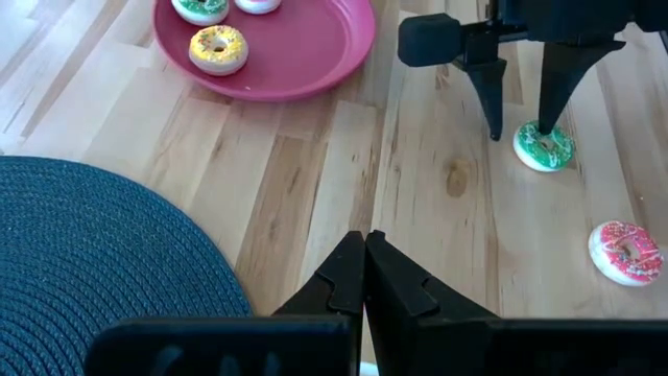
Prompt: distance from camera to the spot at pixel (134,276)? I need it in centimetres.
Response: 22.7cm.

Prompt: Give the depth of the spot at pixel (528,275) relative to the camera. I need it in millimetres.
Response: 261mm.

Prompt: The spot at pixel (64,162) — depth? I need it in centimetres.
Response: 26.1cm.

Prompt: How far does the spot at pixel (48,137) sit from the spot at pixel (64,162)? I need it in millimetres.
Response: 33mm.

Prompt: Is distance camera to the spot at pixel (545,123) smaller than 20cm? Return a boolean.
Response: False

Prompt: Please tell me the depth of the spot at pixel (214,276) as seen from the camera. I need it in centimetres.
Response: 23.4cm.

